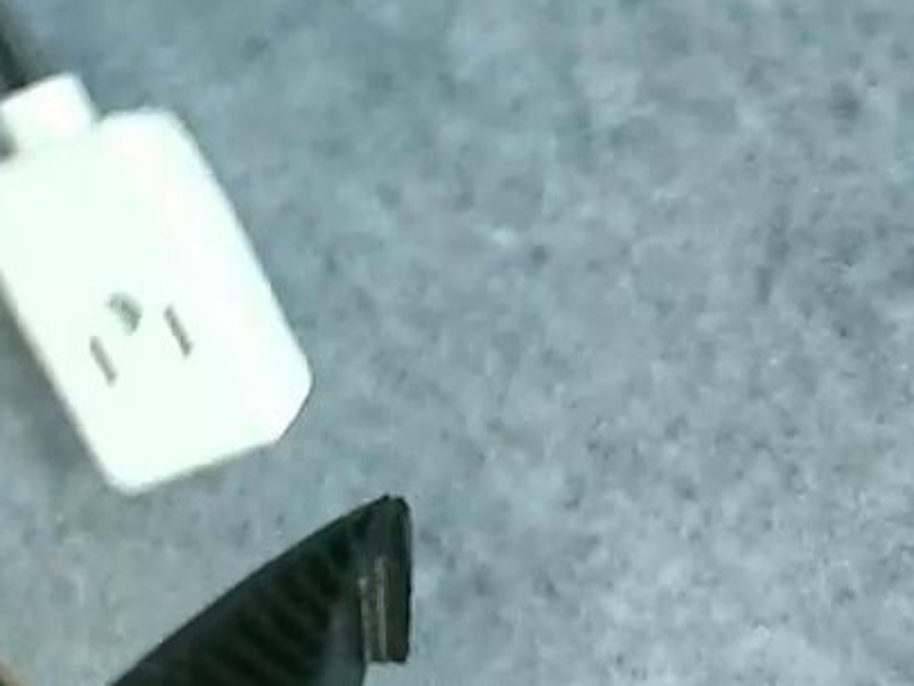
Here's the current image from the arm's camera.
How far from the camera would you say the outlet socket seen at (x=141, y=296) is in centimetres?
14.3 centimetres.

Does a 5 centimetres opening suffice to grasp the outlet socket seen at (x=141, y=296) across its width?
Yes.

What is the true length of the outlet socket seen at (x=141, y=296), not its size in pixels in centimetres?
5.9 centimetres.

